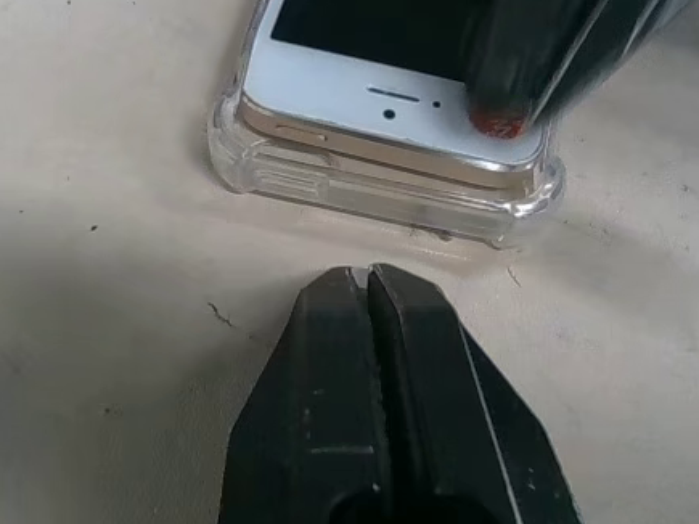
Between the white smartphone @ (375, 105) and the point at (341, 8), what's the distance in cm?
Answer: 2.3 centimeters
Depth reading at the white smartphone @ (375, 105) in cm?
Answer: 10.4 centimeters
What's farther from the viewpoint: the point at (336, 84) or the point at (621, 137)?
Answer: The point at (621, 137)
